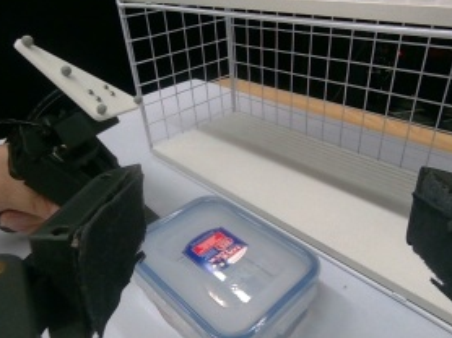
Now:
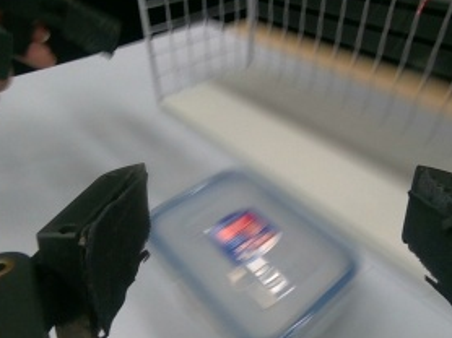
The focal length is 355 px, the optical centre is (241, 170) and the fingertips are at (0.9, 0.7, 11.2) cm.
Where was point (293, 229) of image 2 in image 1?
[259, 242]
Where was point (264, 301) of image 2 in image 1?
[233, 301]
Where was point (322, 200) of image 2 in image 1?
[291, 221]
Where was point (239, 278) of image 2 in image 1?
[211, 284]
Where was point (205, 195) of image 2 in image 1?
[181, 219]
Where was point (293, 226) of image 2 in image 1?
[260, 239]
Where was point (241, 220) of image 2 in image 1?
[212, 237]
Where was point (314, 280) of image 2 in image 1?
[278, 282]
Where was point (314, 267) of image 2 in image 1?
[279, 271]
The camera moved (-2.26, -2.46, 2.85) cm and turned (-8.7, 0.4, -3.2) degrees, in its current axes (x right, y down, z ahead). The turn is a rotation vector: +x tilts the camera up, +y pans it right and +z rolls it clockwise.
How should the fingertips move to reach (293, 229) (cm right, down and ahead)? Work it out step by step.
Same point in image 1: (259, 242)
Lens distortion: small
Without the rotation = (259, 242) rotated by (8.7, -0.4, 3.2) degrees = (254, 188)
Parallax in y = 188 - 229 = -41 px
Pixels from centre = 188 - 170 = 18 px
Depth = (focal length * move down - pixels from centre * move ahead) / parallax = (355 * (-2.46) - 18 * 2.85) / (-41) = (-873.3 - 51.3) / (-41) = -924.6 / (-41) = 22.6 cm
Right of the camera = (x - centre x) * depth / focal length = (293 - 241) * 22.6 / 355 = 3.3 cm
Down from the camera = (y - centre y) * depth / focal length = (229 - 170) * 22.6 / 355 = 3.8 cm
From the fingertips = (right, down, depth) - fingertips = (3.3, 3.8, 22.6) - (0.9, 0.7, 11.2) = (2.4, 3.1, 11.4) cm
Between the fingers? no
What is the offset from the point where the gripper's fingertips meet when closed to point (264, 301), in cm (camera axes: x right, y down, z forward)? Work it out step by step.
Same point in image 1: (233, 301)
Lens distortion: small
Without the rotation = (233, 301) rotated by (8.7, -0.4, 3.2) degrees = (225, 242)
Parallax in y = 242 - 301 = -59 px
Pixels from centre = 242 - 170 = 72 px
Depth = (focal length * move down - pixels from centre * move ahead) / parallax = (355 * (-2.46) - 72 * 2.85) / (-59) = (-873.3 - 205.2) / (-59) = -1078.5 / (-59) = 18.3 cm
Right of the camera = (x - centre x) * depth / focal length = (264 - 241) * 18.3 / 355 = 1.2 cm
Down from the camera = (y - centre y) * depth / focal length = (301 - 170) * 18.3 / 355 = 6.8 cm
From the fingertips = (right, down, depth) - fingertips = (1.2, 6.8, 18.3) - (0.9, 0.7, 11.2) = (0.3, 6.1, 7.1) cm
Between the fingers? no
